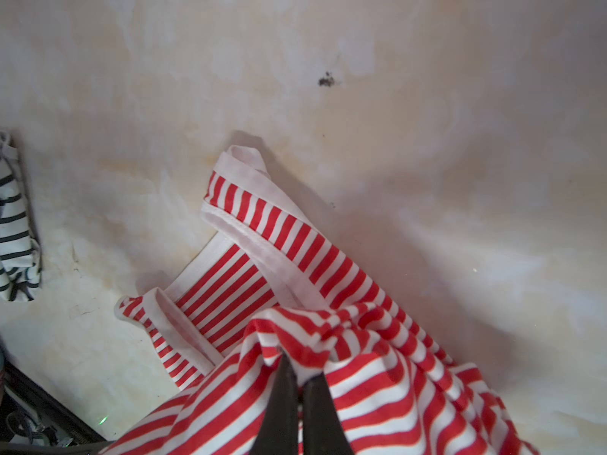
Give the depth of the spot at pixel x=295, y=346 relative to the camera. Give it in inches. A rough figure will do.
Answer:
4
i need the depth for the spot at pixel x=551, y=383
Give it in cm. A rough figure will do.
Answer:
12
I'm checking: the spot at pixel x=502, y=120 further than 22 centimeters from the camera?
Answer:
Nope.
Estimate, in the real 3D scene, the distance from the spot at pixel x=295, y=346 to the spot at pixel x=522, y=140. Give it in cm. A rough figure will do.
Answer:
12
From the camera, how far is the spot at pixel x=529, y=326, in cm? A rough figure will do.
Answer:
12
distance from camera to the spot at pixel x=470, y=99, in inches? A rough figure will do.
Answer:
4
